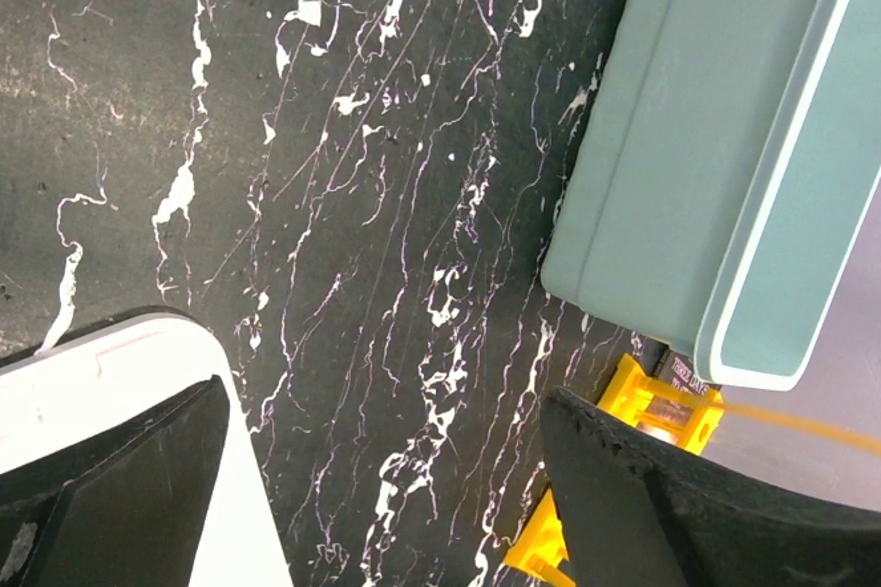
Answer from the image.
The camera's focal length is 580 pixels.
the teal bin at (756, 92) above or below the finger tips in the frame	above
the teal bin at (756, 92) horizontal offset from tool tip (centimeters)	21.0 to the right
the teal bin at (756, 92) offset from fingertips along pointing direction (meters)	0.224
